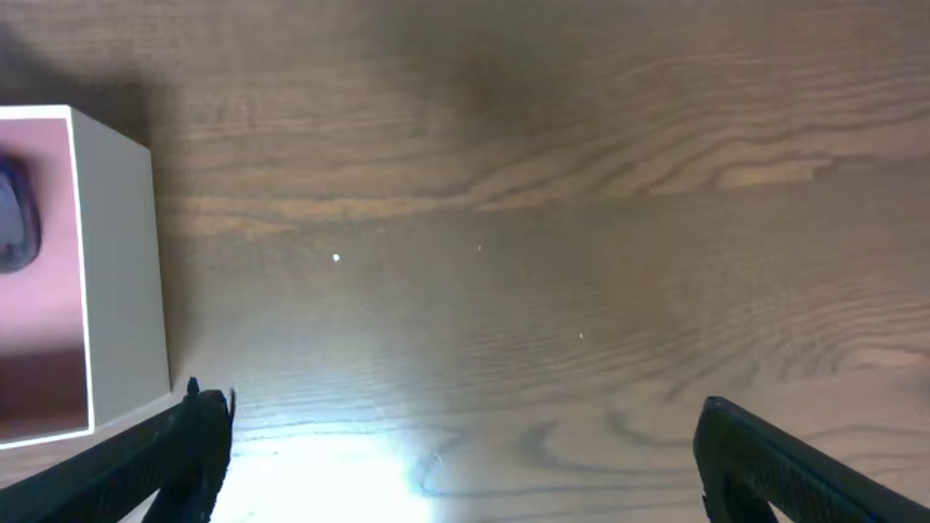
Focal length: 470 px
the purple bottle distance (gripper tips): 395 mm
